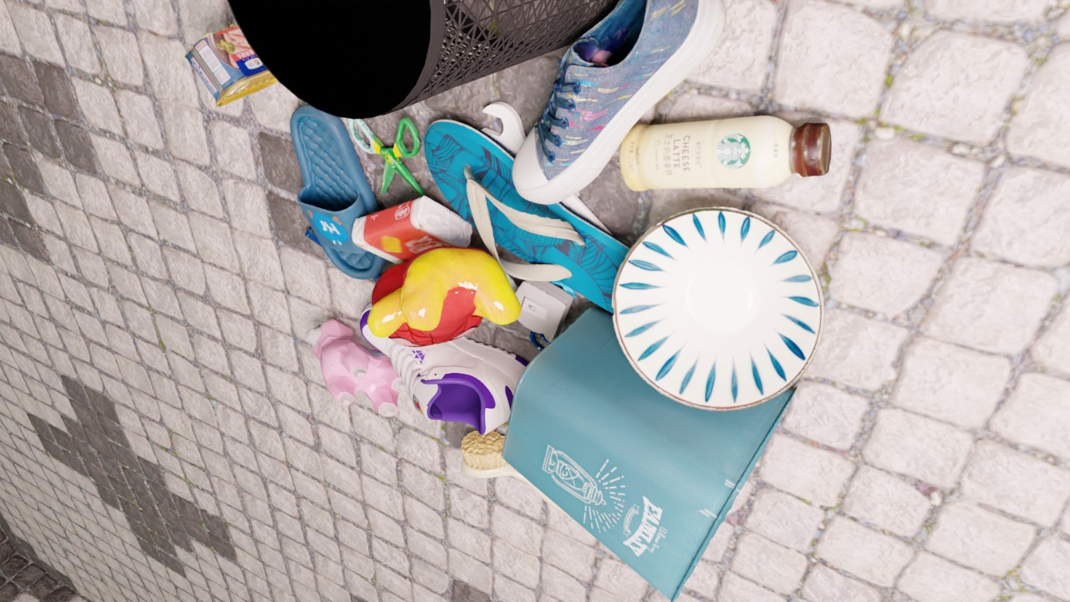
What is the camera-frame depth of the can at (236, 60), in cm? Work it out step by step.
Opposite edges: (207, 33), (248, 95)
Physical size across the view ≈ 7.6 cm
Size in pixels = √((248 − 207)² + (95 − 33)²) = 74 px
Focal length ≈ 770 px
Depth = focal length × physical size ÷ size in pixels = 770 × 7.6 ÷ 74 = 79.1 cm
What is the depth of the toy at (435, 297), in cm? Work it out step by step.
Opposite edges: (367, 323), (510, 282)
Physical size across the view ≈ 15.8 cm
Size in pixels = √((510 − 367)² + (323 − 282)²) = 149 px
Depth = focal length × physical size ÷ size in pixels = 770 × 15.8 ÷ 149 = 81.7 cm
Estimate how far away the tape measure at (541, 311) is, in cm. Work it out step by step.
Opposite edges: (541, 281), (541, 349)
Physical size across the view ≈ 7.2 cm
Size in pixels = 349 − 281 = 68 px
Depth = focal length × physical size ÷ size in pixels = 770 × 7.2 ÷ 68 = 81.5 cm
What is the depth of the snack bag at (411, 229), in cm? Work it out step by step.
Opposite edges: (354, 242), (461, 217)
Physical size across the view ≈ 12.0 cm
Size in pixels = √((461 − 354)² + (242 − 217)²) = 110 px
Depth = focal length × physical size ÷ size in pixels = 770 × 12.0 ÷ 110 = 84.0 cm
